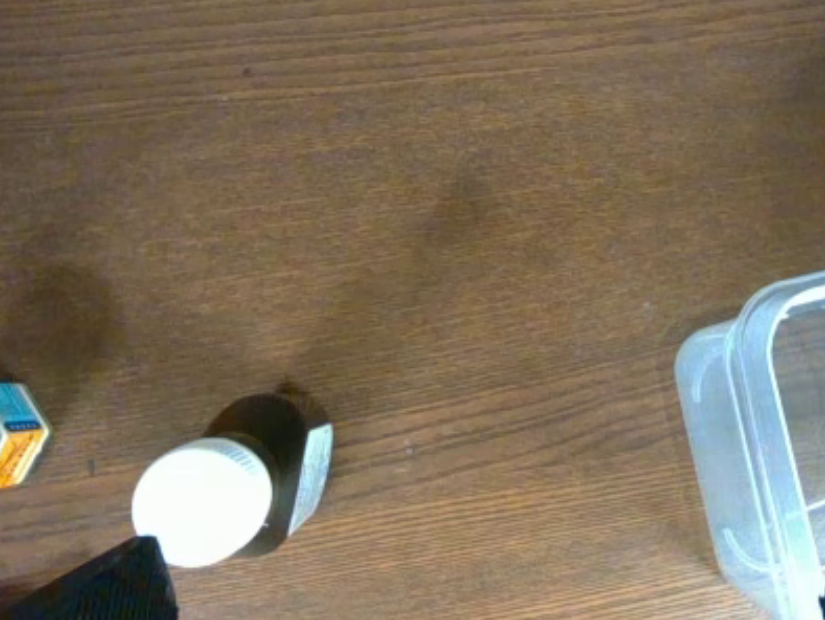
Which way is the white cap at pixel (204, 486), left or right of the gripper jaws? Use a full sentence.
To grasp the white cap at pixel (204, 486), the jaws have to slide left.
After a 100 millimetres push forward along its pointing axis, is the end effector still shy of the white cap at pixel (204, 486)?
nope
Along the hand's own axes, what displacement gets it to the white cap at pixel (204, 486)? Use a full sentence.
Using the gripper's own axes, the move from the fingertips to the white cap at pixel (204, 486) is 73 millimetres to the left, 35 millimetres down and 61 millimetres forward.
